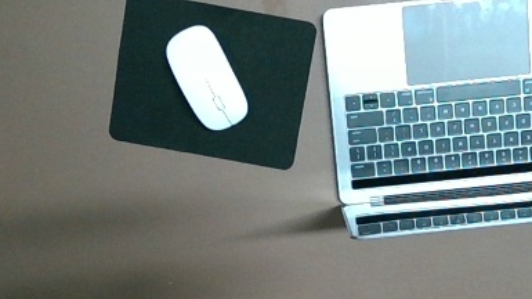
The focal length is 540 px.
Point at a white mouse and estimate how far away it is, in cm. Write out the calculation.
Pixel: (198, 61)
Edge pixels: (182, 30), (230, 127)
Size in the image = √((230 - 182)² + (127 - 30)²) = 108 px
Real size ≈ 11.2 cm
Distance from the camera = focal length × real size / size in the image = 540 × 11.2 / 108 = 56.0 cm
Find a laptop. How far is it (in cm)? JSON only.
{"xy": [467, 101], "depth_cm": 57.8}
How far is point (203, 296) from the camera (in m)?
0.615
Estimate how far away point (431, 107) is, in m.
0.579
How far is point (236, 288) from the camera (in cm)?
61.4
